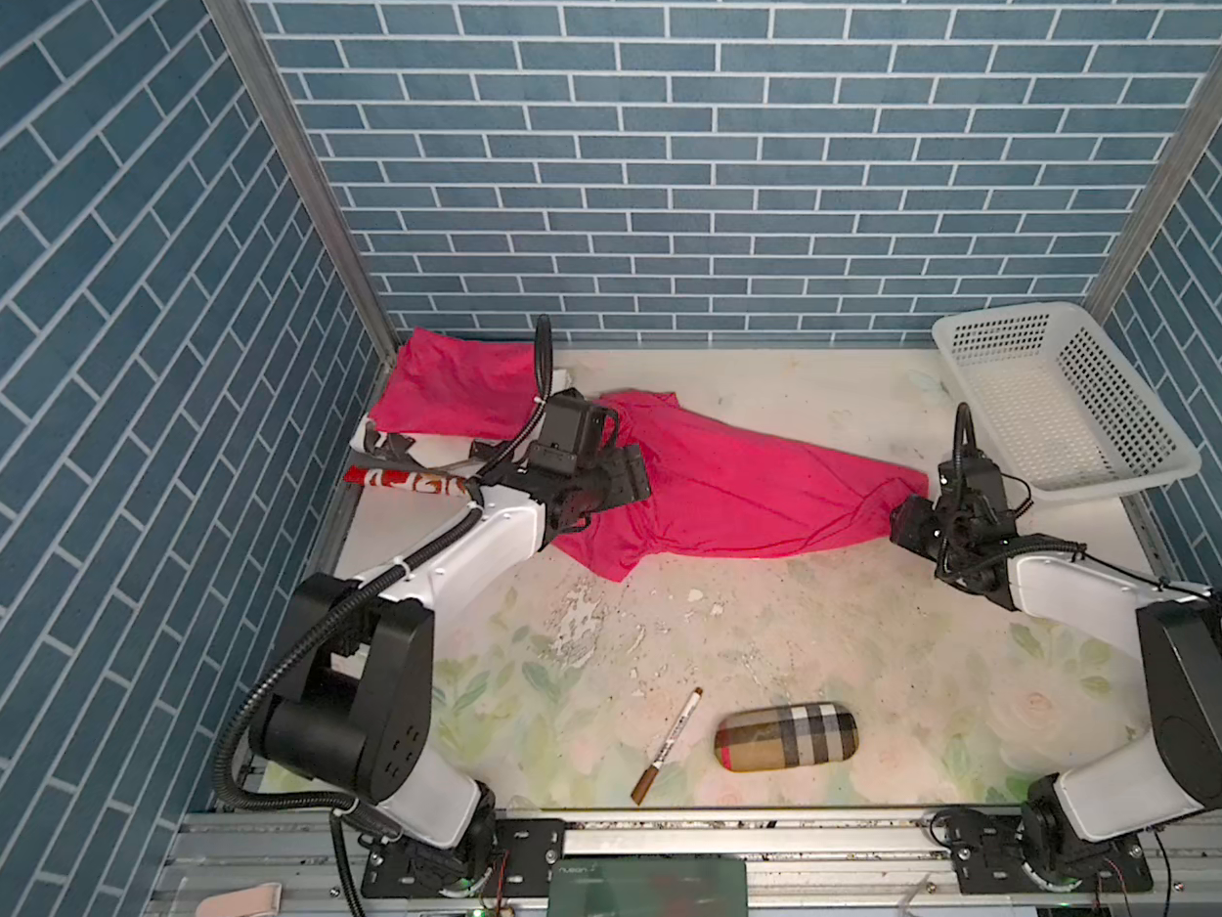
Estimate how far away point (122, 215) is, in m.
0.692
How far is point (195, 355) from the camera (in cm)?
79.2
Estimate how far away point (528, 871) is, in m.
0.740
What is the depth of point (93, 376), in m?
0.656
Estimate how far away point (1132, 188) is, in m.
1.047
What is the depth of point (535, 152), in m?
0.996
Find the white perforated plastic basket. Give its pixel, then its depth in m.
(1077, 407), 1.149 m
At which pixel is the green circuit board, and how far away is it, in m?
(590, 900), 0.708 m
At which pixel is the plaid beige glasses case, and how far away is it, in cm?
(777, 736), 80.1 cm
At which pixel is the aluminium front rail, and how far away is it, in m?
(234, 891), 0.701 m
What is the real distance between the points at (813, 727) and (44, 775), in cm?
71.0
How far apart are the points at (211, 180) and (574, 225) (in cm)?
44.8
